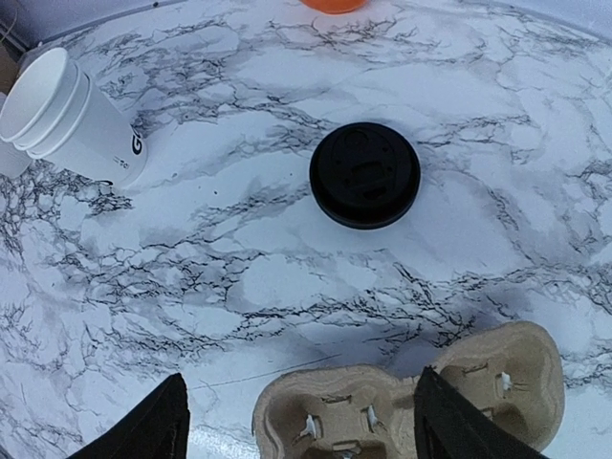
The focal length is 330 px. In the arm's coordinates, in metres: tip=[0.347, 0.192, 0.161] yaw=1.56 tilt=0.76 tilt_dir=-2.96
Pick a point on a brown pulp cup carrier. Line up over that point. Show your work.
Brown pulp cup carrier: pixel (332, 413)
Going straight down, the gripper lands at: (335, 352)
Error right in the picture ≈ -0.003 m
Error up in the picture ≈ -0.049 m
Picture right, in the arm's axes = (cos(yaw), sin(yaw)) = (cos(1.56), sin(1.56)) = (0.011, 1.000)
Picture up, in the arm's axes = (-sin(yaw), cos(yaw)) = (-1.000, 0.011)
Move = error right × picture right + error up × picture up = -0.003 × (0.011, 1.000) + (-0.049) × (-1.000, 0.011) = (0.049, -0.004) m
Target = tip + move = (0.347, 0.192) + (0.049, -0.004) = (0.396, 0.188) m
Distance to move = √(0.049² + (-0.004)²) = 0.049 m
Already lined up (within 0.02 m)? 0.049 ≥ 0.02, so no
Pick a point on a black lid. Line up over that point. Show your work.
Black lid: pixel (364, 166)
Going straight down, the gripper lands at: (335, 352)
Error right in the picture ≈ 0.029 m
Error up in the picture ≈ 0.137 m
Picture right, in the arm's axes = (cos(yaw), sin(yaw)) = (cos(1.56), sin(1.56)) = (0.011, 1.000)
Picture up, in the arm's axes = (-sin(yaw), cos(yaw)) = (-1.000, 0.011)
Move = error right × picture right + error up × picture up = 0.029 × (0.011, 1.000) + 0.137 × (-1.000, 0.011) = (-0.137, 0.031) m
Target = tip + move = (0.347, 0.192) + (-0.137, 0.031) = (0.210, 0.223) m
Distance to move = √((-0.137)² + 0.031²) = 0.140 m
Already lined up (within 0.02 m)? 0.140 ≥ 0.02, so no
